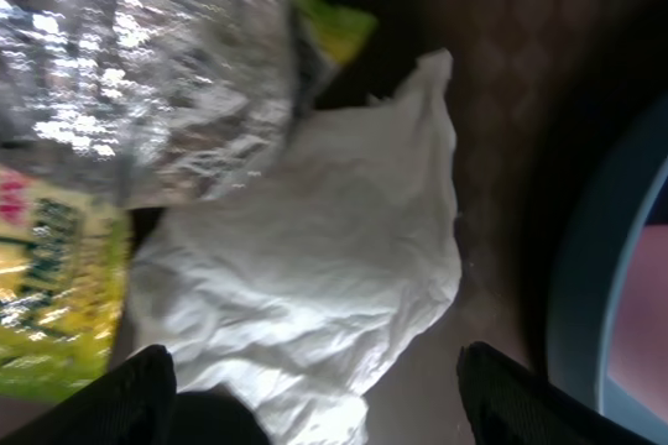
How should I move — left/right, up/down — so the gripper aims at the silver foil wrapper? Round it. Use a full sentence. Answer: Aligning the claw with the silver foil wrapper in the gripper's own frame takes 5 cm left and 6 cm up.
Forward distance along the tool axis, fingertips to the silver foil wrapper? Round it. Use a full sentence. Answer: To be level with the silver foil wrapper, the gripper must still advance 4 cm.
